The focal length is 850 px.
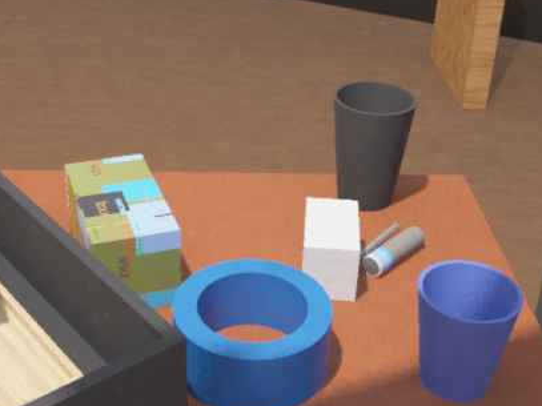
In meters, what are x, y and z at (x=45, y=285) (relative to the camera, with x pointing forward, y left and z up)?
(0.640, 0.169, -0.062)

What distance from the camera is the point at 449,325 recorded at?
542mm

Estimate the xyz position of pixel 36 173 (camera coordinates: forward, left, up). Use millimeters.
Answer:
(819, 227, 29)

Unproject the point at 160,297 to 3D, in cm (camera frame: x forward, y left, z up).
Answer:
(64.7, 8.4, -7.1)

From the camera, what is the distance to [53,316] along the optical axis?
63.4 cm

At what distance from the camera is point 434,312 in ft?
1.788

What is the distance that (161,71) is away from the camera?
2.880 m

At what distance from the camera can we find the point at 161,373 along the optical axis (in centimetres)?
50.8

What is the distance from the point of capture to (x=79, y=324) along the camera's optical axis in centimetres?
61.1

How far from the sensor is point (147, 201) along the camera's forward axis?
2.139ft

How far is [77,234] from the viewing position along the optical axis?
677 mm

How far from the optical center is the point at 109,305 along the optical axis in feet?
1.831
